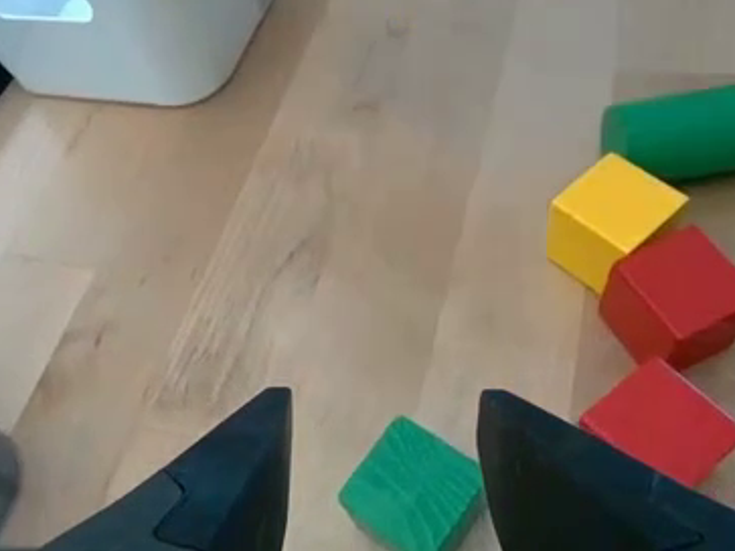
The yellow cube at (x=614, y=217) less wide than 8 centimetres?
yes
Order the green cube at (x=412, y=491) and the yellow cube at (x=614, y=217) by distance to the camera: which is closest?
The green cube is the nearer one.
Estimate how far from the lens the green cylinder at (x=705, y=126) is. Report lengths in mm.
218 millimetres from the camera.
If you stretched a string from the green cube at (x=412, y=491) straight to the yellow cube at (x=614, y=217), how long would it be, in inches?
roughly 4.2 inches
